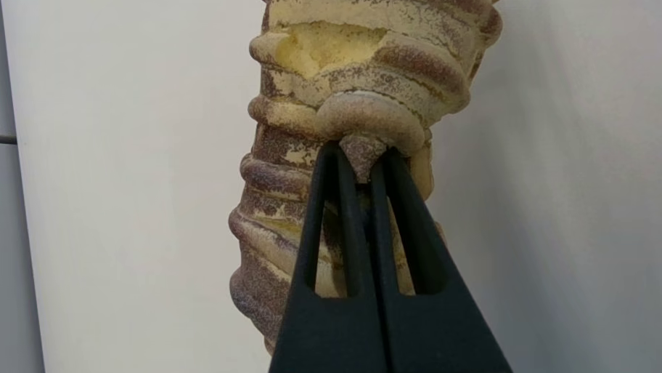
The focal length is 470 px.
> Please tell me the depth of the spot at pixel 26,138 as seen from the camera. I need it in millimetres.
Roughly 327 millimetres.
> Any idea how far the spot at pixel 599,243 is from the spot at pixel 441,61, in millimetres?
Roughly 110 millimetres.
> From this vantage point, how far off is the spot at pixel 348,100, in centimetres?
Roughly 10.5 centimetres.
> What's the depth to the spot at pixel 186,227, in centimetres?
Roughly 26.1 centimetres.
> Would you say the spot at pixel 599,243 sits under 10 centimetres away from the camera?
No.
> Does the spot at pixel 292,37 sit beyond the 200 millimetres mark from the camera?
No.
